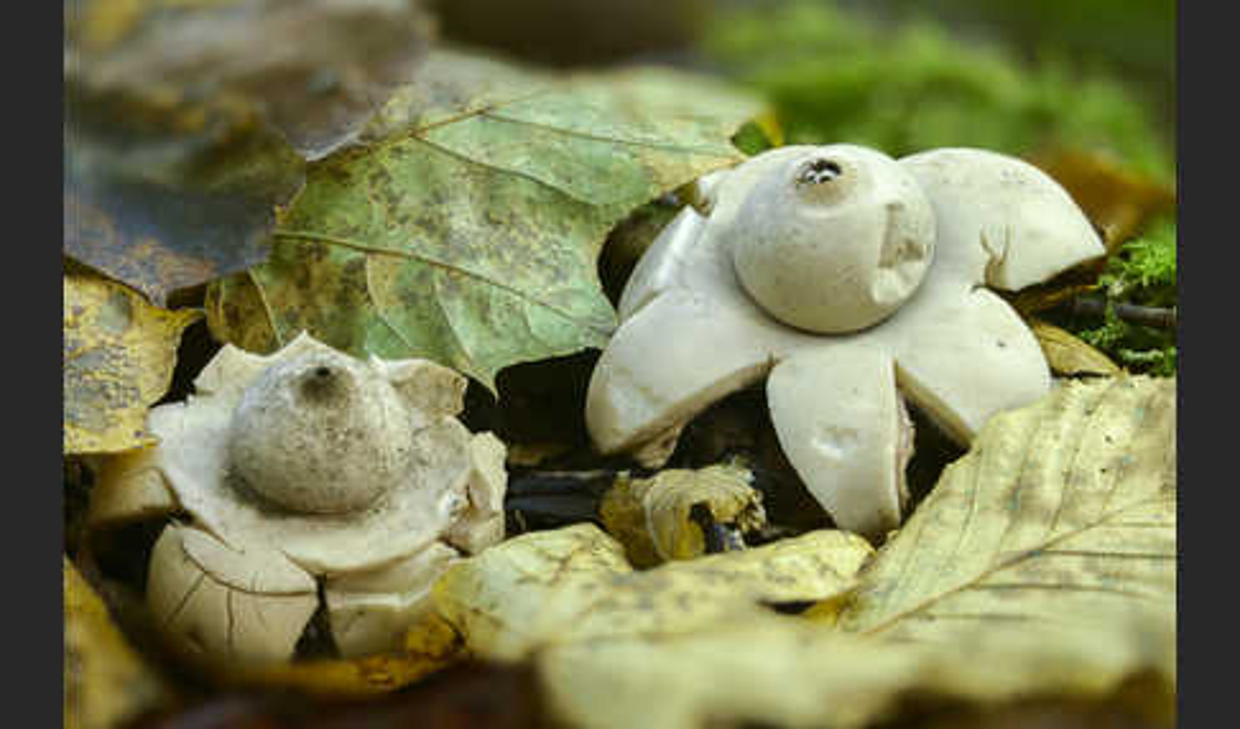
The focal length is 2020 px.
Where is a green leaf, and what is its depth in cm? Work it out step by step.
Location: (478, 215)
Opposite edges: (218, 332), (743, 98)
Span in the image = √((743 − 218)² + (332 − 98)²) = 575 px
Real span ≈ 8.2 cm
Distance from the camera = focal length × real span / span in the image = 2020 × 8.2 / 575 = 28.8 cm
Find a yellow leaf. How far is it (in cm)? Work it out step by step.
Location: (628, 597)
Opposite edges: (440, 602), (863, 562)
Span in the image = √((863 − 440)² + (602 − 562)²) = 425 px
Real span ≈ 4.9 cm
Distance from the camera = focal length × real span / span in the image = 2020 × 4.9 / 425 = 23.3 cm
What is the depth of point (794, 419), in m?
0.272
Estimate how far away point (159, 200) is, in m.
0.251
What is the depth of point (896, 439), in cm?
26.8
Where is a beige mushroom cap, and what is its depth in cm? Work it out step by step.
Location: (853, 368)
Opposite edges: (588, 393), (1103, 251)
Span in the image = √((1103 − 588)² + (393 − 251)²) = 534 px
Real span ≈ 7.4 cm
Distance from the camera = focal length × real span / span in the image = 2020 × 7.4 / 534 = 28.0 cm
